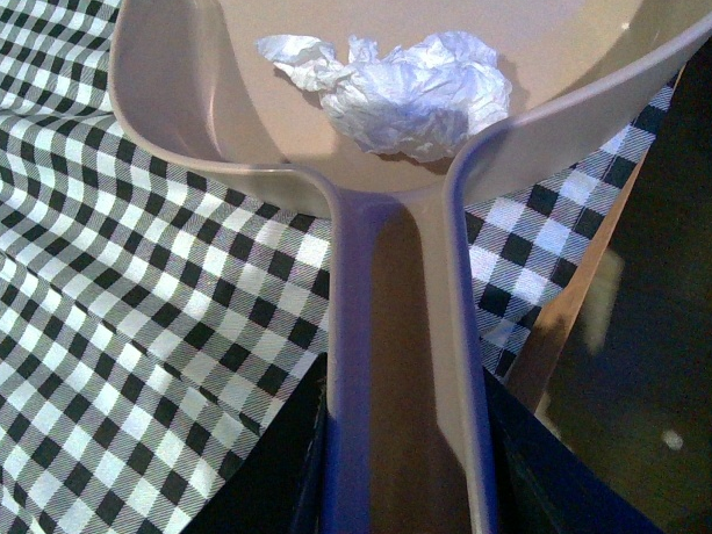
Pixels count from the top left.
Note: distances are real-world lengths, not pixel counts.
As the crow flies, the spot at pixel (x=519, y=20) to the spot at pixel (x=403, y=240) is 127 millimetres.
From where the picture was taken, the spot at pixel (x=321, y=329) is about 177 millimetres away.
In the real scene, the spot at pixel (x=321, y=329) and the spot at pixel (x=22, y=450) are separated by 152 millimetres, point to point.
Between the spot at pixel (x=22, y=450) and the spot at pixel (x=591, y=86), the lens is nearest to the spot at pixel (x=591, y=86).
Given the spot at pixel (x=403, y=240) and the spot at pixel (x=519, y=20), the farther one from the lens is the spot at pixel (x=519, y=20).
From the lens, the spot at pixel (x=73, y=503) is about 190 millimetres away.
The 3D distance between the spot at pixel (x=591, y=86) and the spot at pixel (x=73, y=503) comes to 234 millimetres.
